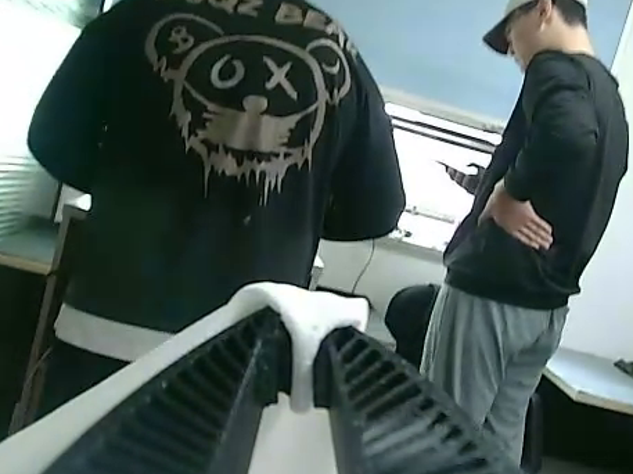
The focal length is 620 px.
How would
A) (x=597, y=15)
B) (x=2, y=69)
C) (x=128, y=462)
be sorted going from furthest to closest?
(x=597, y=15), (x=2, y=69), (x=128, y=462)

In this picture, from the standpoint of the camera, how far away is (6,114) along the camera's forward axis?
2.04m

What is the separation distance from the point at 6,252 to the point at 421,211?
1.45 meters

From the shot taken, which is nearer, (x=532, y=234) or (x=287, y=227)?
(x=287, y=227)

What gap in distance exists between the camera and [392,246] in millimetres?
2417

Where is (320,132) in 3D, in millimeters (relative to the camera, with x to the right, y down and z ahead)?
(6, -155, 921)

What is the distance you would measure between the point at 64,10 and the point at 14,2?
11.31 inches

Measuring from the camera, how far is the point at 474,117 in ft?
7.66

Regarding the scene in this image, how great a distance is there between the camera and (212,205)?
2.975 feet

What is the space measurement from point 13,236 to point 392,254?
1.36 metres

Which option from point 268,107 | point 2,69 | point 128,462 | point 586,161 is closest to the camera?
point 128,462

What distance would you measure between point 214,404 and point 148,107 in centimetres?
86.1

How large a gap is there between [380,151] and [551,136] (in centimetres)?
54.9

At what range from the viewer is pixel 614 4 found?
228.8cm

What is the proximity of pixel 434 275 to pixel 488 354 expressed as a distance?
946 mm

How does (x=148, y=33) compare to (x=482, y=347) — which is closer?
(x=148, y=33)

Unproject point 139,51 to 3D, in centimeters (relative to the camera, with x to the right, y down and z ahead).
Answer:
(-25.6, -26.7, 91.0)

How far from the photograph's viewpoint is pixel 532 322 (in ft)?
4.89

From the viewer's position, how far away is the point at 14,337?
216.6 cm

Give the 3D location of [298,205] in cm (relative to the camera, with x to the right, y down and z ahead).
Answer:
(-2.7, -4.7, 93.4)

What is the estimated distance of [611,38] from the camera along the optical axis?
7.562 feet

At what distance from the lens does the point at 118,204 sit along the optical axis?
3.039 ft

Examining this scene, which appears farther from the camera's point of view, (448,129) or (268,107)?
(448,129)
